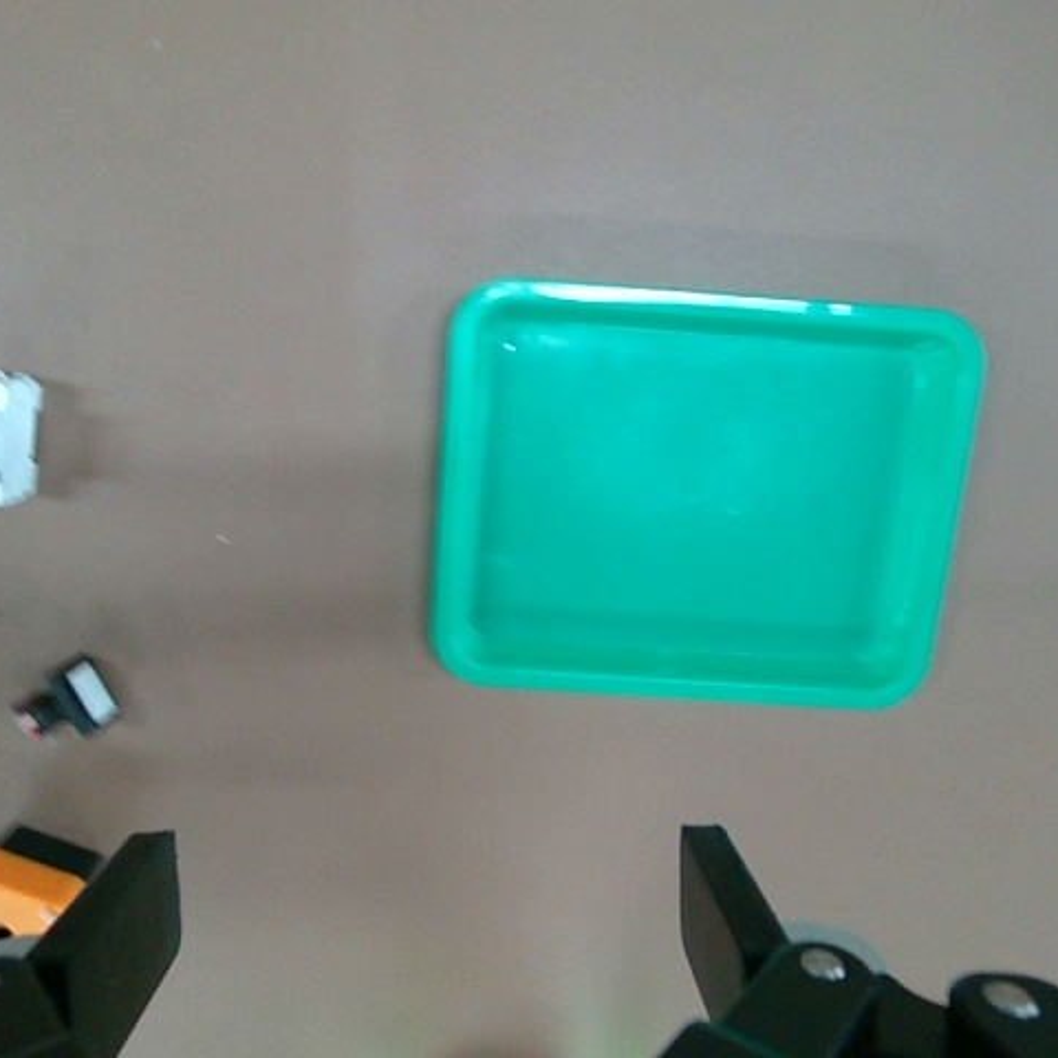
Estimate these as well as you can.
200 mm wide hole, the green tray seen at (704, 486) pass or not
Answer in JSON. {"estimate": false}
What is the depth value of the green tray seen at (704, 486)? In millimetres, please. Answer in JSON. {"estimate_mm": 569}
